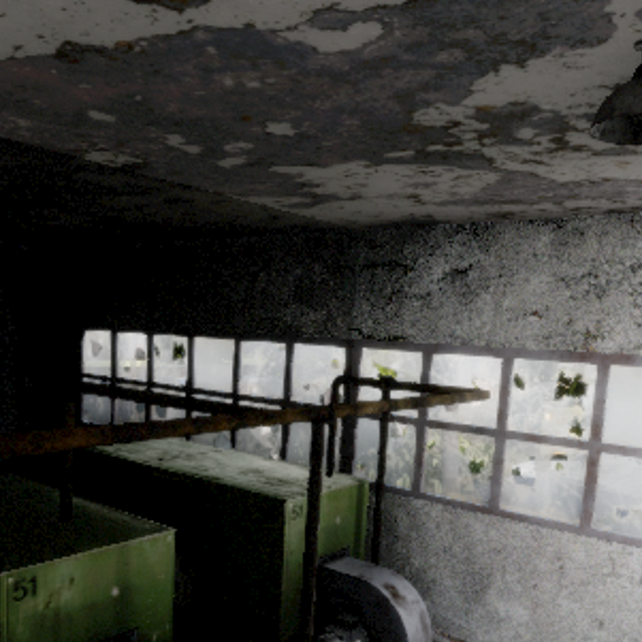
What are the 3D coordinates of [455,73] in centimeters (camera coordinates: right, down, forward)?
(84, -155, 477)

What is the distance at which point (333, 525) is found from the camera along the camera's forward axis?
955 centimetres

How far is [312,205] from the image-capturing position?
9.70 metres

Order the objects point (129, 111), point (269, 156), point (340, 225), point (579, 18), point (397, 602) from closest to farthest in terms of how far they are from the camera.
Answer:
point (579, 18), point (129, 111), point (269, 156), point (397, 602), point (340, 225)

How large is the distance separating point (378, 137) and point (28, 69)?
9.48ft

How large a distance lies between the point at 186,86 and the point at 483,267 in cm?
636

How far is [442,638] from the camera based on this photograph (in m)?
10.4

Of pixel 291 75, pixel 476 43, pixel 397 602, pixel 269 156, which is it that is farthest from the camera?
pixel 397 602

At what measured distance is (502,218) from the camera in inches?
400

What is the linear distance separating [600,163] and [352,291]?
5.38m

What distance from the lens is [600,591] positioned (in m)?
9.17

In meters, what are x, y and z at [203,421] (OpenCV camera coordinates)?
(-0.84, 0.73, 4.71)

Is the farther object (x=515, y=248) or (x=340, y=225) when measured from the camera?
(x=340, y=225)

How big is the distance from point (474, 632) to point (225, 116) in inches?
330

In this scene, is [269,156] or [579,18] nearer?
[579,18]

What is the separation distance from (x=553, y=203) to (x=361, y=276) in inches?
141

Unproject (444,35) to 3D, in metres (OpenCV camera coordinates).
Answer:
(0.67, -1.57, 4.20)

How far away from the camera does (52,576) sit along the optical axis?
5852 millimetres

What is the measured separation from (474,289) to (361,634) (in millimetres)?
5240

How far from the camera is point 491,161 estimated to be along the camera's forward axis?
22.9 ft

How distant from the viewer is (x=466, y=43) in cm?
431

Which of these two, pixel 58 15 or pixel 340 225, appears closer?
pixel 58 15

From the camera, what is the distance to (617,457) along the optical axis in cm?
3073
